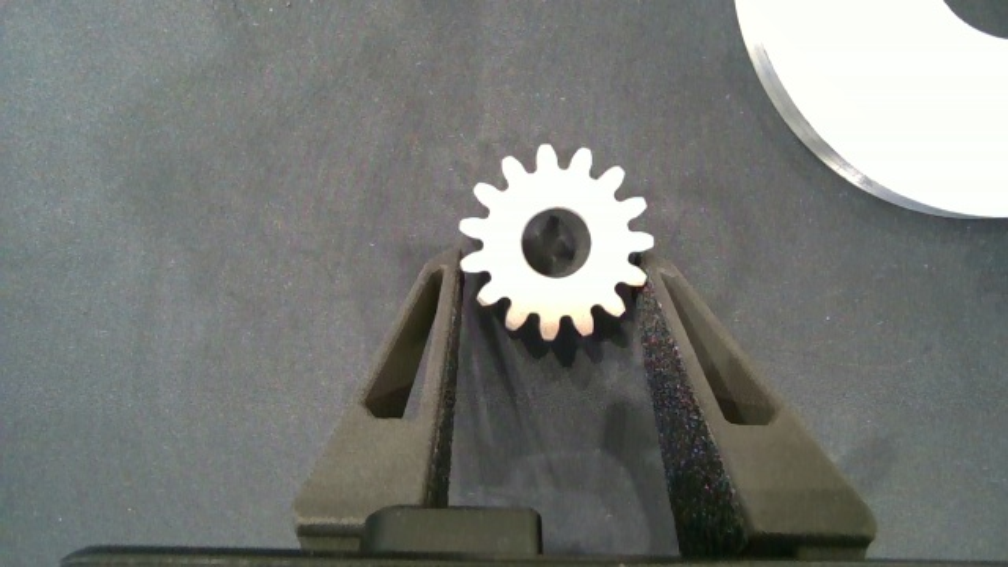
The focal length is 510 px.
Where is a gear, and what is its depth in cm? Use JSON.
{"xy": [564, 189], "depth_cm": 11.3}
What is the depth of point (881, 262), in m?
0.141
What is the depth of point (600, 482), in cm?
14.2
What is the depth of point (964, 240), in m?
0.142
